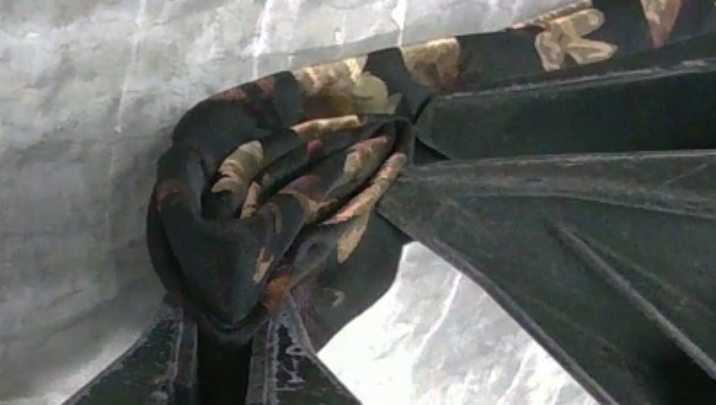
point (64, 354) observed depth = 15.1 cm
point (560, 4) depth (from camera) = 22.4 cm
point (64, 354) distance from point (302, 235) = 5.7 cm
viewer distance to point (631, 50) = 23.1 cm
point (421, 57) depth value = 18.2 cm
